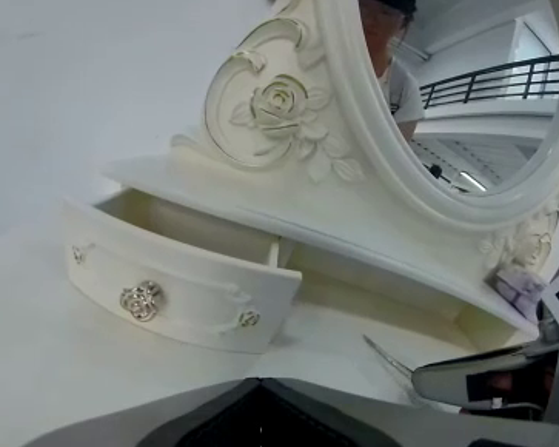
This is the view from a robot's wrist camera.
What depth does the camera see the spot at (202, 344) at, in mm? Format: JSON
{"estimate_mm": 141}
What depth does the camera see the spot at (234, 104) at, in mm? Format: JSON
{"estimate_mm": 260}
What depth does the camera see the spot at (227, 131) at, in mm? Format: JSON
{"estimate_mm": 270}
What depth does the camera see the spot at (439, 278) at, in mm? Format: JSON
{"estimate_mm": 219}
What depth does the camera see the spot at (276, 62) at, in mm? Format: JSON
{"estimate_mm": 254}
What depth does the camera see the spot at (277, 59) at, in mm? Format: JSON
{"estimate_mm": 252}
